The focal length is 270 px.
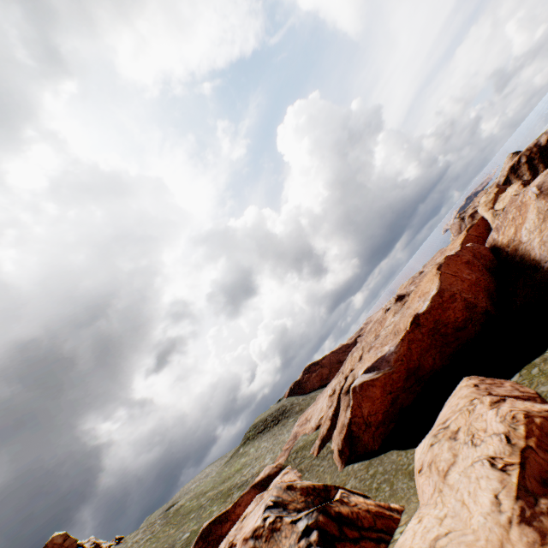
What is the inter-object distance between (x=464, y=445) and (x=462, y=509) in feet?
11.7

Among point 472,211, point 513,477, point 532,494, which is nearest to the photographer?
point 532,494

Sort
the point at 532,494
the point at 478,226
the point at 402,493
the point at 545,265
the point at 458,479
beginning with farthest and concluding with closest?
1. the point at 478,226
2. the point at 545,265
3. the point at 402,493
4. the point at 458,479
5. the point at 532,494

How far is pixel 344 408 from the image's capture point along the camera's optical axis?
102ft

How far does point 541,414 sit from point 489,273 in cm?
3649

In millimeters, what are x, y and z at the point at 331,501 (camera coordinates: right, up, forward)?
(3540, -13923, 16781)

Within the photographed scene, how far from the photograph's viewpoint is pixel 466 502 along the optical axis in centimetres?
1216

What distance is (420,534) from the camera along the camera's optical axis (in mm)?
12492

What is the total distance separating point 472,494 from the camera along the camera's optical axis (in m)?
12.1

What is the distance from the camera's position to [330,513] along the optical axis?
15680 mm

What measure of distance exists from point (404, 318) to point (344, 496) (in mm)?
26238

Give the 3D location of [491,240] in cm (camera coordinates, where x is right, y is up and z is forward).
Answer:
(3778, 586, 4750)

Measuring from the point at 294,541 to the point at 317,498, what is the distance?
466 cm

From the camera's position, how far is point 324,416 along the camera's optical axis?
39.2 metres

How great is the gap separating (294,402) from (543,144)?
77857 millimetres

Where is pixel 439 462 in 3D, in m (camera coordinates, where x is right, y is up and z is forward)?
(9.25, -10.55, 15.30)

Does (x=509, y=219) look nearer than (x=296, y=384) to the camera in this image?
Yes

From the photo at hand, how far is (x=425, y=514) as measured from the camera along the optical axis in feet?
45.5

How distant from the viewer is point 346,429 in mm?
29141

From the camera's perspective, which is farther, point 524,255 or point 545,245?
point 524,255

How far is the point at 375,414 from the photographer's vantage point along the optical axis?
28.0 m

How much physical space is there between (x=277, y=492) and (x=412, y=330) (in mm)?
21632

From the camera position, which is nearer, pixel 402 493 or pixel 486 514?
pixel 486 514
